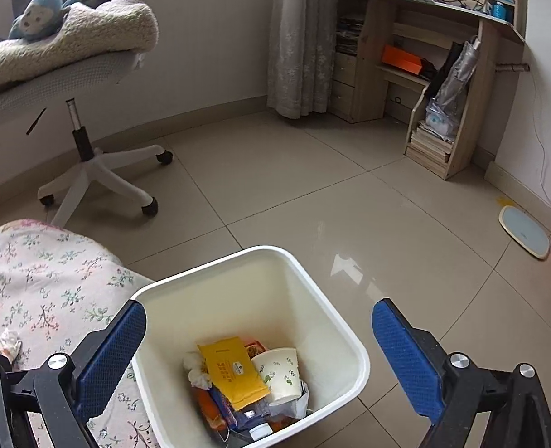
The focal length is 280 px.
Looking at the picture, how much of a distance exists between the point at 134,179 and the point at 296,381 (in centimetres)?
90.5

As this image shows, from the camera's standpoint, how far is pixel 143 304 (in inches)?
11.99

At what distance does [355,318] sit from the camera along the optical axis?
57.6 cm

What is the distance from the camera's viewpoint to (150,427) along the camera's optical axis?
0.631 feet

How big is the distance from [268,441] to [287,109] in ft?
4.208

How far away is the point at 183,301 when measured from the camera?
33.6 cm

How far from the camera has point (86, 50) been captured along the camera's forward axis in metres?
0.407

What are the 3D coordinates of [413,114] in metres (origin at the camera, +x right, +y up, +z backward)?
(0.589, 0.461, -1.024)

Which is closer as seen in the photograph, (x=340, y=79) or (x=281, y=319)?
(x=281, y=319)

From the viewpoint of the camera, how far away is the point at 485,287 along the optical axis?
61.1 centimetres

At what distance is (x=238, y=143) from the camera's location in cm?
116.0

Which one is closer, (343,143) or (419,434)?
(419,434)

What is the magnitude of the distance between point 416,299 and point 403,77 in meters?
1.111

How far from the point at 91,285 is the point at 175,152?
35.52 inches

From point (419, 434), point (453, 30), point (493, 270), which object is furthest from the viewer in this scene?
point (453, 30)

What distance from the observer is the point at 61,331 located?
0.816ft

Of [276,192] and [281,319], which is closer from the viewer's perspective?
[281,319]

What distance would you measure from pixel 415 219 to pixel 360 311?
0.408 meters

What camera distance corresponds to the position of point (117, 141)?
112.2 centimetres

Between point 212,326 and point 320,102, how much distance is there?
1232 millimetres

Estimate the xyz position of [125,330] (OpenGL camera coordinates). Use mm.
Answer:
(-53, -38, -84)

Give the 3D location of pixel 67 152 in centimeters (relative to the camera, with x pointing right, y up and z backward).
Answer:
(-94.8, 33.2, -99.4)

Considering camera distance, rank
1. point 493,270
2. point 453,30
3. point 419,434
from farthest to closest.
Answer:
point 453,30 → point 493,270 → point 419,434
